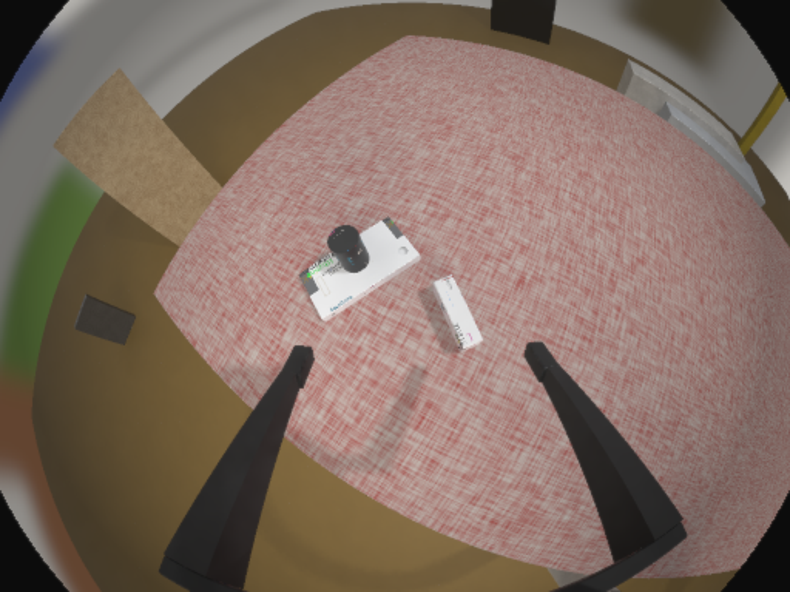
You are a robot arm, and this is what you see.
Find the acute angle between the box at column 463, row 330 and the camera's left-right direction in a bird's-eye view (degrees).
69 deg
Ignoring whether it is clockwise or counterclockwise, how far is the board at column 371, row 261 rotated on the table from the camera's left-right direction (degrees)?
33 deg
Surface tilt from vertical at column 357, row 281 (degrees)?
89 deg
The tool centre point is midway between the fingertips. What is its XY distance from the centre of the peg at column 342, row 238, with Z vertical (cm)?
11 centimetres
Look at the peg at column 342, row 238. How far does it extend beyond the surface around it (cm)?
4 centimetres
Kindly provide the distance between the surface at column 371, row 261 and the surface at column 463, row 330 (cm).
10 centimetres
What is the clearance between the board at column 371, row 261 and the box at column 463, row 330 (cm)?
3 centimetres
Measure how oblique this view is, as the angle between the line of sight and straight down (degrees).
21 deg
